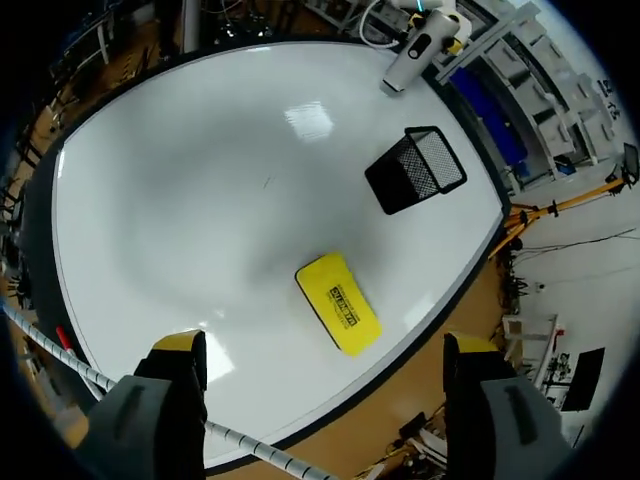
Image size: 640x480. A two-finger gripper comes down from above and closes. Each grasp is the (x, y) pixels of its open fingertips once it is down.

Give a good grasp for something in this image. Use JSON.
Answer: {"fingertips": [[308, 323], [360, 287]]}

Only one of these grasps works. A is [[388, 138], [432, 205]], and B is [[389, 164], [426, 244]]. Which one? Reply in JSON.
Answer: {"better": "A", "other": "misses"}

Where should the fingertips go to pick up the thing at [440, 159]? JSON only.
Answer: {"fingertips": [[395, 136], [426, 207]]}

